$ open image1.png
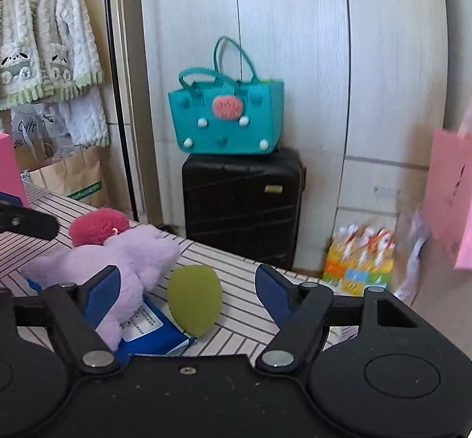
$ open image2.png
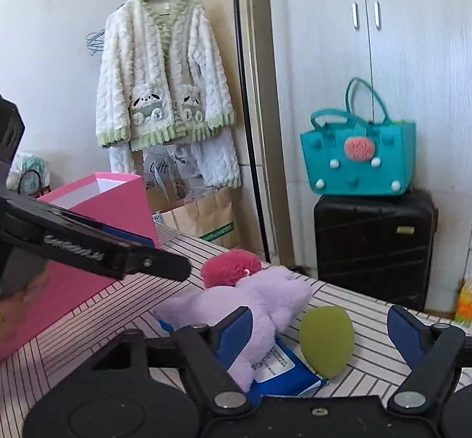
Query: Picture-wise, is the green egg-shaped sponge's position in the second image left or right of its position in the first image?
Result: right
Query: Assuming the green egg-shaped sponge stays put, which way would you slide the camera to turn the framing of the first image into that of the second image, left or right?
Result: left
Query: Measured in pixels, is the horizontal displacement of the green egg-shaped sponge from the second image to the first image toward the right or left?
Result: left
